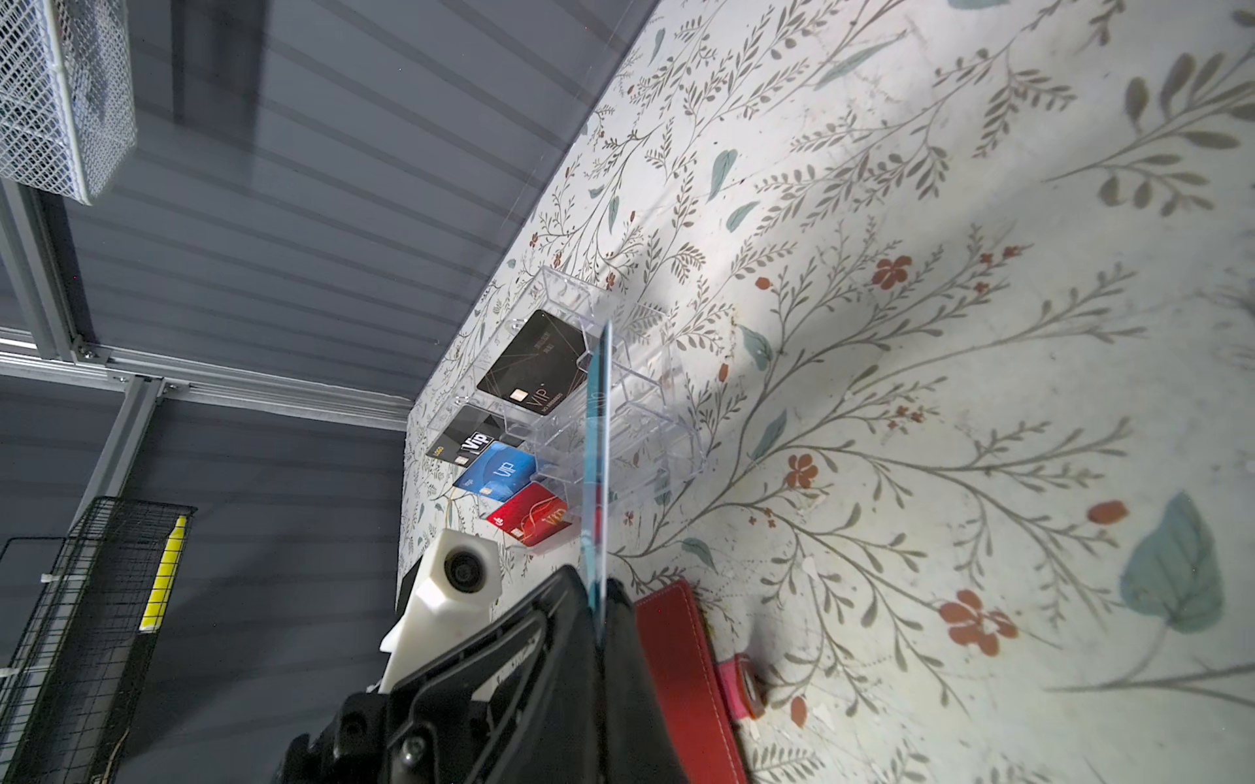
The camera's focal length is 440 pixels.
Operator: Across, is the credit card at column 533, row 377 bigger than 4.4 inches? Write 1 for yes and 0 for no.
Robot: 0
